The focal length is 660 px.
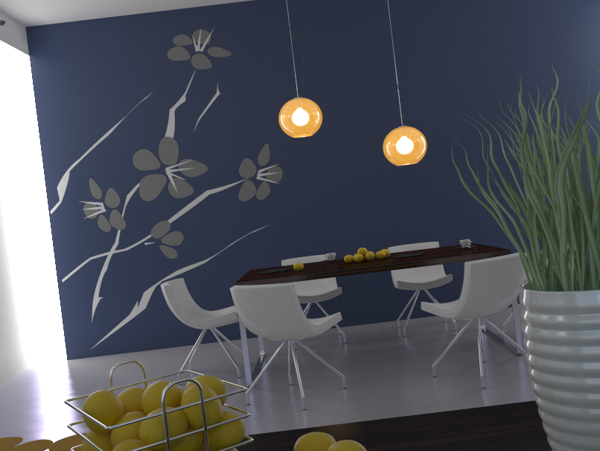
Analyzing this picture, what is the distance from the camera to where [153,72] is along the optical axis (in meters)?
6.94

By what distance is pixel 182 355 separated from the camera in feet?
21.2

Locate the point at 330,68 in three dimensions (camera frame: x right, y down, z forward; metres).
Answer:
(0.32, -1.63, 6.88)

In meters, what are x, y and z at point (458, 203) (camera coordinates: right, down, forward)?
(1.66, -0.23, 6.87)

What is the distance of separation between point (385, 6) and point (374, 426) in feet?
21.0

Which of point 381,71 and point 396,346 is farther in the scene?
point 381,71

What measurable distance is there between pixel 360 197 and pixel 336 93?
112cm

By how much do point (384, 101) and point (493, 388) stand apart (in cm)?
364

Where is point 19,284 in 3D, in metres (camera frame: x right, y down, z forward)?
(-2.84, 0.60, 6.81)

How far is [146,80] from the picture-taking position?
6.94 m

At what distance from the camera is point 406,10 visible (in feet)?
22.5

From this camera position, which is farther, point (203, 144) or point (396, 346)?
point (203, 144)

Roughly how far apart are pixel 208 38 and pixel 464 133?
286 centimetres

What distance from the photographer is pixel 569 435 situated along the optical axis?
70 centimetres

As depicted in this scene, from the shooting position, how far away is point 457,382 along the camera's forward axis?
4320 mm

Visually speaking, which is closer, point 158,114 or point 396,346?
point 396,346

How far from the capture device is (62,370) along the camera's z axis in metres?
6.46

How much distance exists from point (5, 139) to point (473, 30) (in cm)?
497

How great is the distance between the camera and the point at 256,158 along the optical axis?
6.92 m

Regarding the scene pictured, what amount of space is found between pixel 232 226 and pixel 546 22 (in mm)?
3915

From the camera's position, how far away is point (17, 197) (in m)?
6.99
